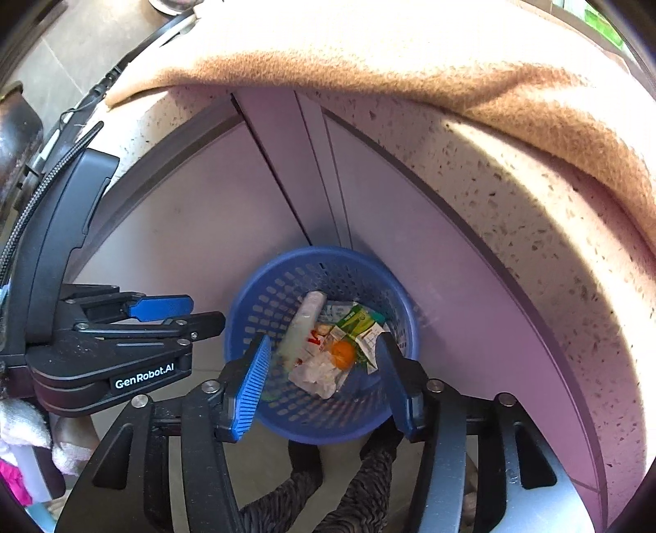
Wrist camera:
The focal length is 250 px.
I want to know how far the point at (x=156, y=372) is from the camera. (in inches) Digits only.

3.3

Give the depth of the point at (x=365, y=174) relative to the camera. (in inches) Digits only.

7.2

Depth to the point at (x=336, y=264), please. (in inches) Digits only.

13.6

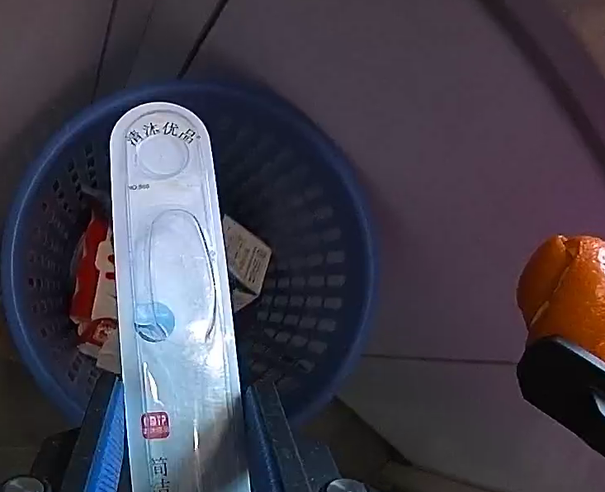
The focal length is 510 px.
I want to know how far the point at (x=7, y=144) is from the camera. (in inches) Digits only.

11.2

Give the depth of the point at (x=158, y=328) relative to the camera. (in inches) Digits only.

4.4

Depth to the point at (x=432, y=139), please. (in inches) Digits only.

11.7

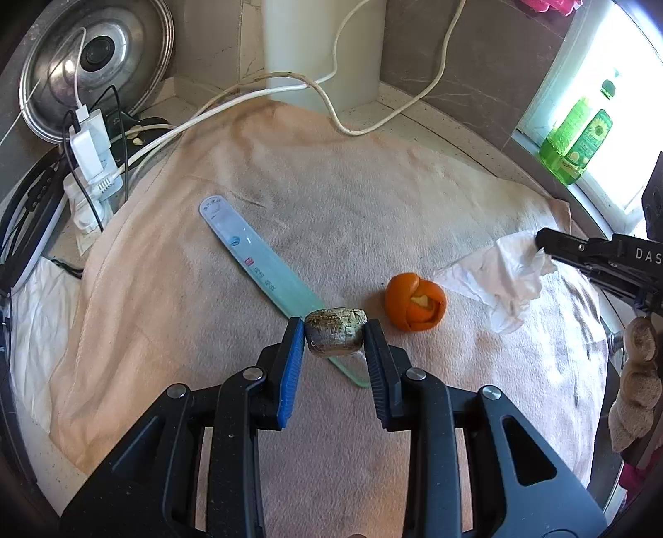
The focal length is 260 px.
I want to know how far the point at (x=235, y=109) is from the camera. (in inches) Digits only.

11.1

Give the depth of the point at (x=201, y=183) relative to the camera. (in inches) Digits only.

9.2

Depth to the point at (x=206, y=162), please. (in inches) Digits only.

9.8

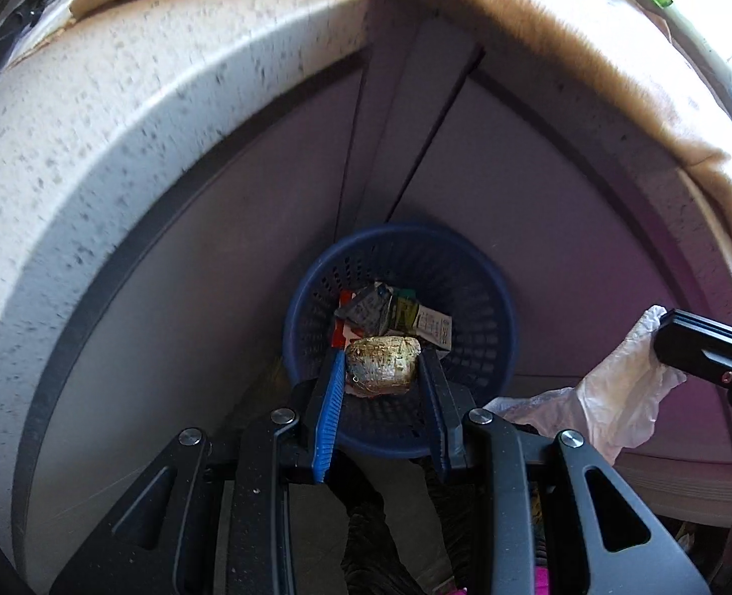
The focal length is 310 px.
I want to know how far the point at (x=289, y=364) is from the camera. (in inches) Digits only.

11.5

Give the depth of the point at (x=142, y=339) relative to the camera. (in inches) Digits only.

5.8

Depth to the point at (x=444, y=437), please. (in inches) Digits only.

2.8

